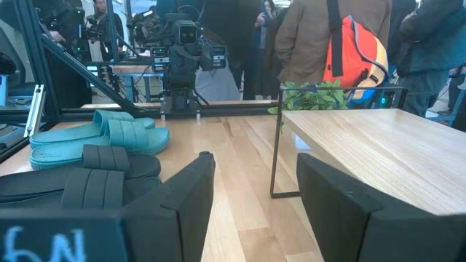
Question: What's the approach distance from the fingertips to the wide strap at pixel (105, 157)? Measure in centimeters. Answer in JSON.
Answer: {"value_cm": 24.4}

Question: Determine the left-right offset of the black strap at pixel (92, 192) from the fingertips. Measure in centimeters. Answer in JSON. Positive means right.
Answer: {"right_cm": -19.0}

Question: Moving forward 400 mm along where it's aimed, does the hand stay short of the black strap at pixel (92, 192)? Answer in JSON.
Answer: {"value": false}

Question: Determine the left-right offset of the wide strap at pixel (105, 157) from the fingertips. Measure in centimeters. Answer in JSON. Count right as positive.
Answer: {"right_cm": -21.2}

